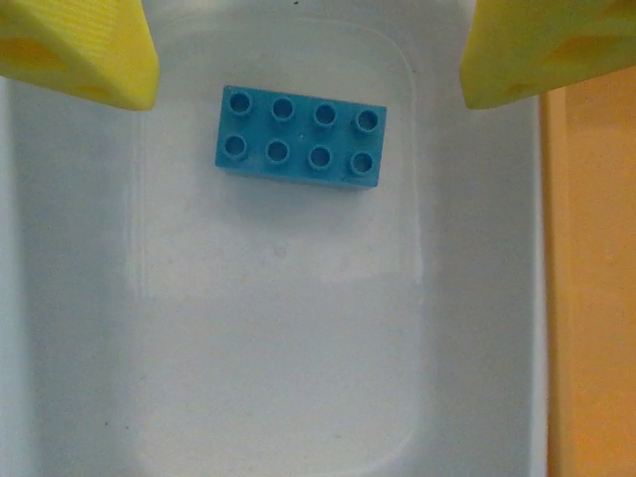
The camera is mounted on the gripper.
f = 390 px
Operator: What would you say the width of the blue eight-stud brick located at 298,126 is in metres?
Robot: Roughly 0.034 m
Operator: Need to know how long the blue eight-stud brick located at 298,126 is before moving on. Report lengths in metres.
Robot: Roughly 0.063 m
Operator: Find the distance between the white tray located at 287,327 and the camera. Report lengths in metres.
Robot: Roughly 0.172 m
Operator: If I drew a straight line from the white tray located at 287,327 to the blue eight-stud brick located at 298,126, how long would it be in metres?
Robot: Roughly 0.086 m
